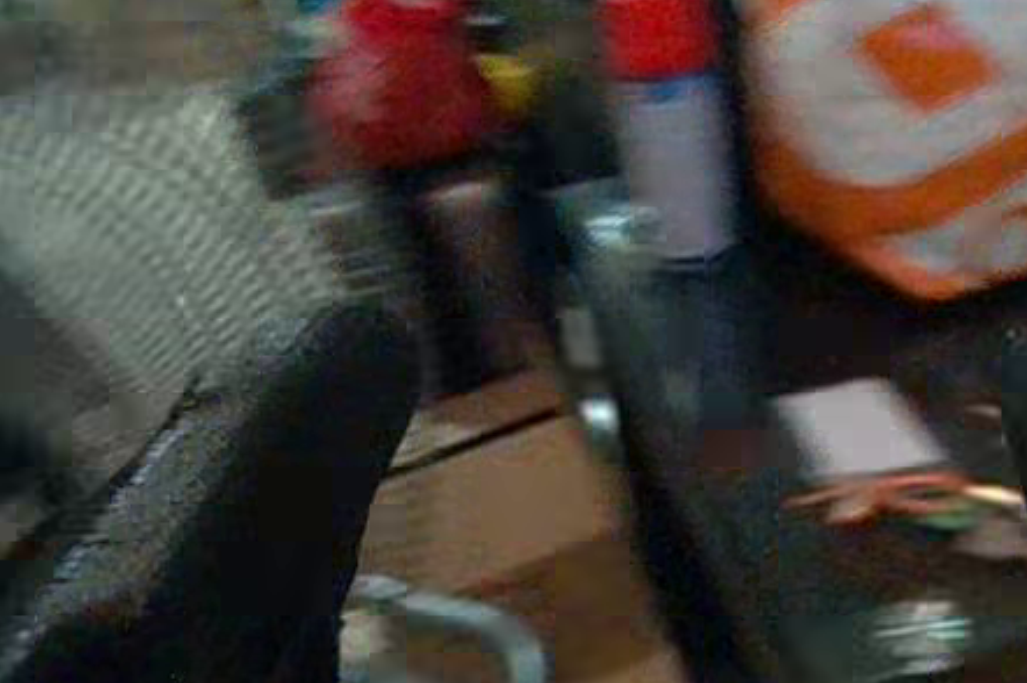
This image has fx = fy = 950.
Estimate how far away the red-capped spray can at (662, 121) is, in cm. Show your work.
Real size ≈ 7.8 cm
Edges: (616, 129), (726, 112)
Size in pixels = √((726 - 616)² + (129 - 112)²) = 111 px
Distance from the camera = focal length × real size / size in pixels = 950 × 7.8 / 111 = 66.8 cm
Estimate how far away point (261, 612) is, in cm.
6.9
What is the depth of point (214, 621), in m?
0.064
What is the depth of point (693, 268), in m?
0.701
